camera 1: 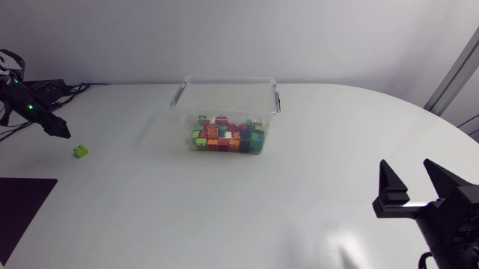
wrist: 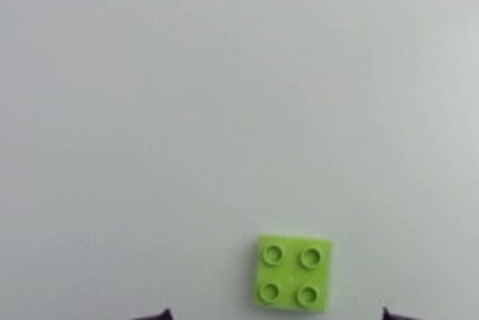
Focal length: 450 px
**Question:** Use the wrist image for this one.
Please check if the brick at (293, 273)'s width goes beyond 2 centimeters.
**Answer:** yes

